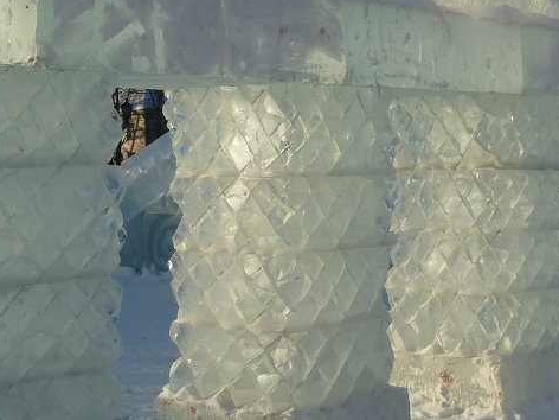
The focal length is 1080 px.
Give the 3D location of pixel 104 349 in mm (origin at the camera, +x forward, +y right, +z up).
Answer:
(3875, -629, -499)

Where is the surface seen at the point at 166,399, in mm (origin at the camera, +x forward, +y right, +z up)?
(5066, -530, -879)

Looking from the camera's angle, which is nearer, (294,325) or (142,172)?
(294,325)

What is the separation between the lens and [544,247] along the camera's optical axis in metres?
6.43

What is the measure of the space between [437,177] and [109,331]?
2.87 m

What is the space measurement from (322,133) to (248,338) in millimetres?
982

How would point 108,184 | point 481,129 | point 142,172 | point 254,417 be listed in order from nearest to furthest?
point 108,184
point 254,417
point 481,129
point 142,172

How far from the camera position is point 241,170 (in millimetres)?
4897

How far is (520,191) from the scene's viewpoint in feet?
20.7

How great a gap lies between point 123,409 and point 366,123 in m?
1.89

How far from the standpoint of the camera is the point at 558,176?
6575 mm

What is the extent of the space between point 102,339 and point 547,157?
137 inches

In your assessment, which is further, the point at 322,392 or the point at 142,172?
the point at 142,172

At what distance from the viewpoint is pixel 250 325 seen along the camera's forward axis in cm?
484

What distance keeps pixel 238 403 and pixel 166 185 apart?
9063 mm

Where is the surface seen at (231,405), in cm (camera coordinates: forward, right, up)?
(493, -22, -88)

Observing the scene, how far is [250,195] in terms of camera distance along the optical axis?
15.9ft

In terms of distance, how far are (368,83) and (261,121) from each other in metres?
0.54

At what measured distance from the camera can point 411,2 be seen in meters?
5.24

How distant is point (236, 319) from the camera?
4.89 metres

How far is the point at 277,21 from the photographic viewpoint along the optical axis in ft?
14.8

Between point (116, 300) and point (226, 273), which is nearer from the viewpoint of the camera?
point (116, 300)

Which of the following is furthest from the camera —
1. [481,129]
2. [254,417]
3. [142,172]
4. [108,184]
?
[142,172]
